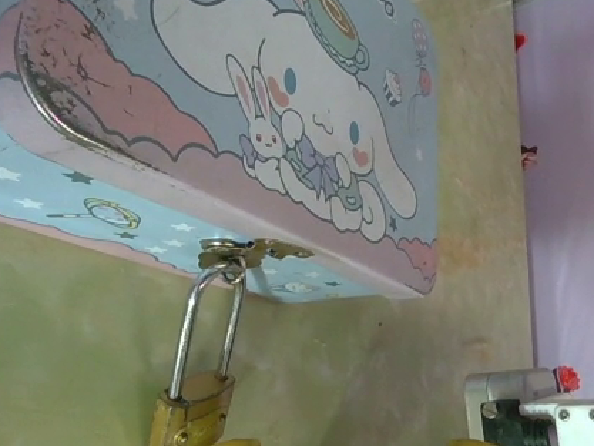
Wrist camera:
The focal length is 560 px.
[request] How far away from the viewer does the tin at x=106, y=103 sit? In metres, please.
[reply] It's roughly 0.114 m from the lens.
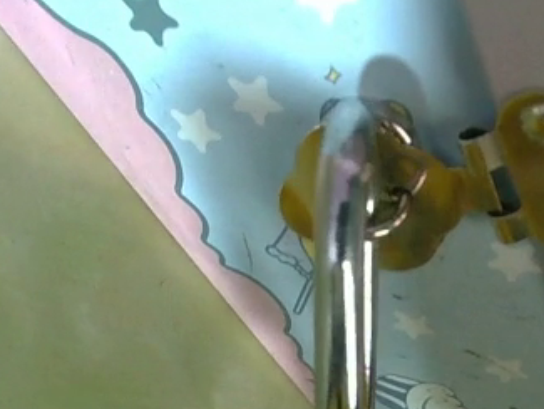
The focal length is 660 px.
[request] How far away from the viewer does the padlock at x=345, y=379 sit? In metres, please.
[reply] It's roughly 0.059 m from the lens.
